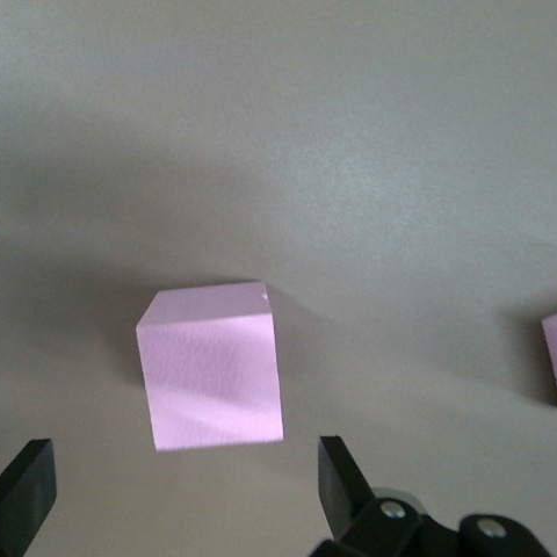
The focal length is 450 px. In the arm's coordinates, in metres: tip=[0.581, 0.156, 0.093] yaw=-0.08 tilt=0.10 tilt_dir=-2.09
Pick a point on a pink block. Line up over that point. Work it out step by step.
Pink block: at (208, 364)
Where the gripper would land: (194, 405)
Error right in the image ≈ 0.006 m
Error up in the image ≈ 0.019 m
Image right, in the arm's axes = (cos(yaw), sin(yaw)) = (cos(-0.08), sin(-0.08)) = (0.997, -0.080)
Image up, in the arm's axes = (-sin(yaw), cos(yaw)) = (0.080, 0.997)
Move = error right × image right + error up × image up = 0.006 × (0.997, -0.080) + 0.019 × (0.080, 0.997) = (0.008, 0.018) m
New position = tip + move = (0.581, 0.156) + (0.008, 0.018) = (0.589, 0.174) m
Distance to move = √(0.008² + 0.018²) = 0.01970 m
Lined up before the move (within 0.02 m)? 0.01970 < 0.02, so yes
